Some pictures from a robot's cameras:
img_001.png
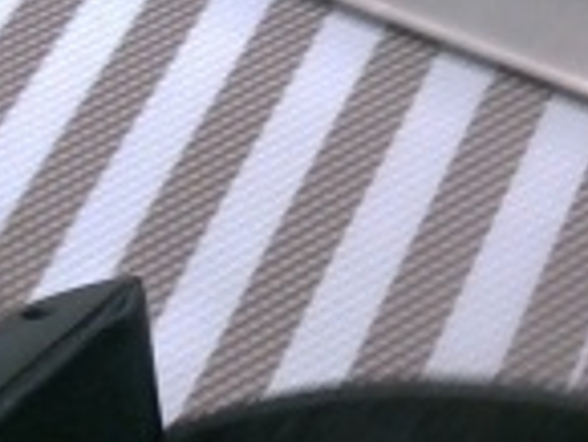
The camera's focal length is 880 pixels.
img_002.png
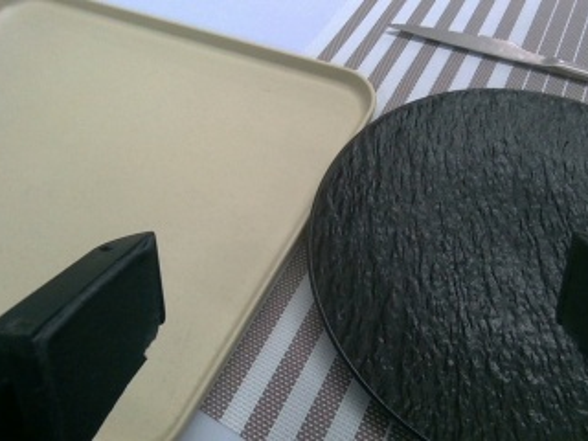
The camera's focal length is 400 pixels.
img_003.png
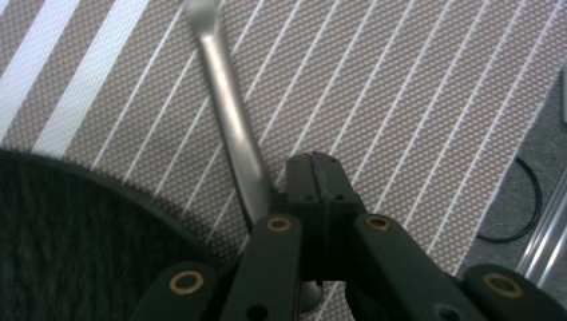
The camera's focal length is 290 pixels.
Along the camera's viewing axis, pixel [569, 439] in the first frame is 11.4 centimetres out.
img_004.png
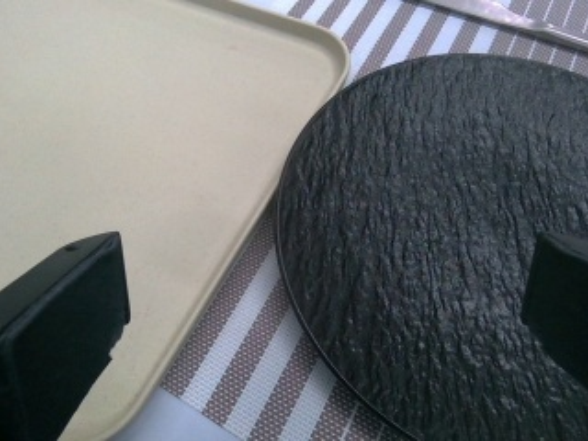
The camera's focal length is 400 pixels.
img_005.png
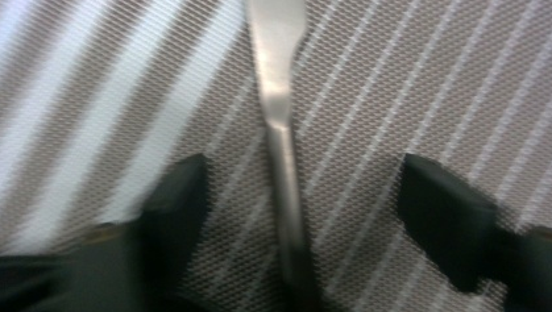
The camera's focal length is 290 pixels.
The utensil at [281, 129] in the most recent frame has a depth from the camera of 10.1 centimetres.
